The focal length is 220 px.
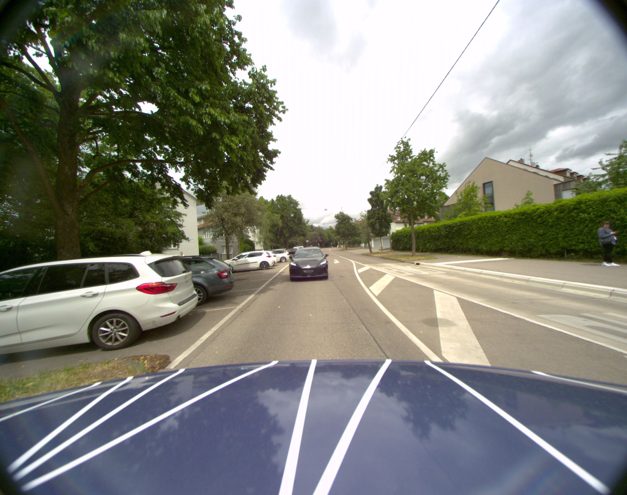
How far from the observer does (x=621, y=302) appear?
508cm

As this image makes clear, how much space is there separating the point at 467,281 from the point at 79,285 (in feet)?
36.4

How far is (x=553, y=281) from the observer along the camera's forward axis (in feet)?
23.4

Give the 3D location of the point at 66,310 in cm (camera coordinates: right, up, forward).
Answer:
(-394, -96, 349)

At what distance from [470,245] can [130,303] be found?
2008 centimetres

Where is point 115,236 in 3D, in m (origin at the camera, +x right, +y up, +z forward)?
(-12.02, 0.80, 13.27)

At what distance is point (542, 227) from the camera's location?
450 inches

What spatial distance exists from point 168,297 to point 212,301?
355 cm

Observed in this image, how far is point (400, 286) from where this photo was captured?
8.14 metres

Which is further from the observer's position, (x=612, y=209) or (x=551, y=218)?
(x=551, y=218)

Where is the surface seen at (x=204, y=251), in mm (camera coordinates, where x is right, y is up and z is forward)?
(-19161, -196, 38132)

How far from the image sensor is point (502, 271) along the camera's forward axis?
31.4 feet

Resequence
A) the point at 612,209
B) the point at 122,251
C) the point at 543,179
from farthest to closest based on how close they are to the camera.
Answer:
the point at 543,179, the point at 122,251, the point at 612,209

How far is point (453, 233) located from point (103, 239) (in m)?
25.3

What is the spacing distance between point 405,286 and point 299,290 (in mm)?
3958

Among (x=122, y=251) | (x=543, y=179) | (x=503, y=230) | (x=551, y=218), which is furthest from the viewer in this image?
(x=543, y=179)

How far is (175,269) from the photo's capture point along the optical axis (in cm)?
474

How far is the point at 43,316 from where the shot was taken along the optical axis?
3.43 m

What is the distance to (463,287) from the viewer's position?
7.64 meters

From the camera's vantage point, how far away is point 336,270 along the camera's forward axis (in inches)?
564

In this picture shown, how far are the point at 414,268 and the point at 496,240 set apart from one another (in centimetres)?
610

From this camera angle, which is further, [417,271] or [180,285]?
[417,271]

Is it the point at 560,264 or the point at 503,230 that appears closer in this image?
the point at 560,264
